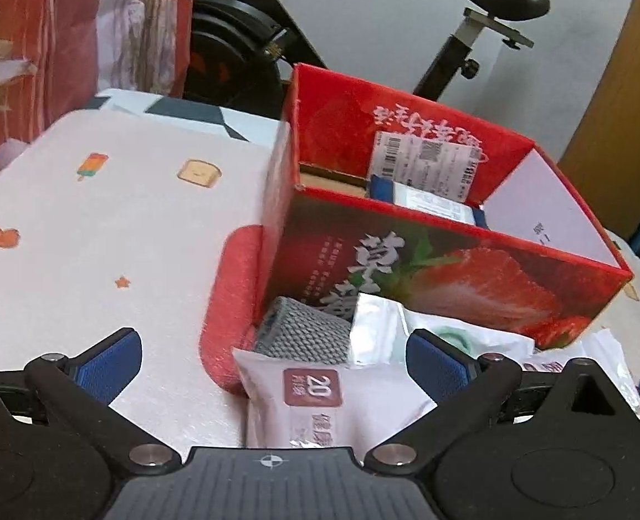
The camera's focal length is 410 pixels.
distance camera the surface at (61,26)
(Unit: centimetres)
Around 33.8 centimetres.

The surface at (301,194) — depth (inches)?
About 8.8 inches from the camera.

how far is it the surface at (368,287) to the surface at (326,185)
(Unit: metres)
Roughly 0.211 metres.

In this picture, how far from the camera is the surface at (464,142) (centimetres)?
43.9 centimetres or so.

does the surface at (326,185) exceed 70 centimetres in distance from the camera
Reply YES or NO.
NO.

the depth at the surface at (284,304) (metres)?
I'd say 0.255 metres.

